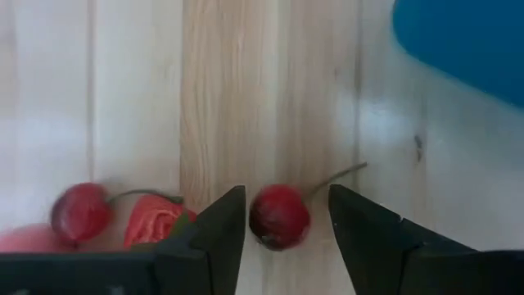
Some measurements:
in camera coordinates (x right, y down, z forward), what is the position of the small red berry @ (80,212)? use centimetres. (-7.8, 2.7, 11.2)
